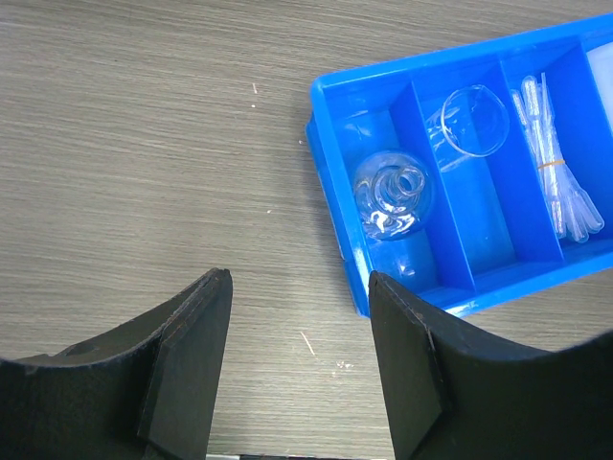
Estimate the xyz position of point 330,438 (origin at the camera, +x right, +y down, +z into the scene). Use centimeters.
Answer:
(2.1, 18.6, 33.6)

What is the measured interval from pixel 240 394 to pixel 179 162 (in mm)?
215

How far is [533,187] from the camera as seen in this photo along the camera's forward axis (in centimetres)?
32.2

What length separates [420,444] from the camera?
0.086 meters

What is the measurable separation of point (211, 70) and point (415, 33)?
0.681 feet

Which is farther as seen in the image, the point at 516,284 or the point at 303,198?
the point at 303,198

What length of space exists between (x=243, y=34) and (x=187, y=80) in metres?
0.071

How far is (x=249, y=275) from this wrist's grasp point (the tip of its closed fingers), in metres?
0.198

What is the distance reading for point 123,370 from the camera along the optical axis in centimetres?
6.1

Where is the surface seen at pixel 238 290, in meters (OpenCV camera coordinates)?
(-0.062, 0.053, 0.338)

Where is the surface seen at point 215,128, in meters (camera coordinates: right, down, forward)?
(-0.086, -0.096, 0.349)

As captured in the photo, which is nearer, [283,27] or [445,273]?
[445,273]

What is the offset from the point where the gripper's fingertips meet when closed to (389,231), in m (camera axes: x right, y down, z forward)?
(0.069, -0.019, 0.151)

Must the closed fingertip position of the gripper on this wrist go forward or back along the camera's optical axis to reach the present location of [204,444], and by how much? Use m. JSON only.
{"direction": "back", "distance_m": 0.037}

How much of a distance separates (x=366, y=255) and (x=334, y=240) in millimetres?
84

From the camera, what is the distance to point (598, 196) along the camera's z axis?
1.152ft

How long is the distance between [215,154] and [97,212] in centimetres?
11.6

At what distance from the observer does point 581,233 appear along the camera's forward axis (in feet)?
1.134

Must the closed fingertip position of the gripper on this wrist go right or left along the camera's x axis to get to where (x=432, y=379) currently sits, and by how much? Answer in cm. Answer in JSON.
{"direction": "right", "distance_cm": 2.9}

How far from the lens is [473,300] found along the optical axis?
0.273 m

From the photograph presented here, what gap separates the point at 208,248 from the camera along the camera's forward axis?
0.339m

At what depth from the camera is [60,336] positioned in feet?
1.049

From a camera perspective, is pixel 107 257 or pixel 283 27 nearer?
pixel 107 257

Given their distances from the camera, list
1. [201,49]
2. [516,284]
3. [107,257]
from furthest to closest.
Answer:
1. [201,49]
2. [107,257]
3. [516,284]

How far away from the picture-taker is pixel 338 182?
271mm

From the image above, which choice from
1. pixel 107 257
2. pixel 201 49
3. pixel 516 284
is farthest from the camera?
pixel 201 49

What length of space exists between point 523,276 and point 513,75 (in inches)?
7.77
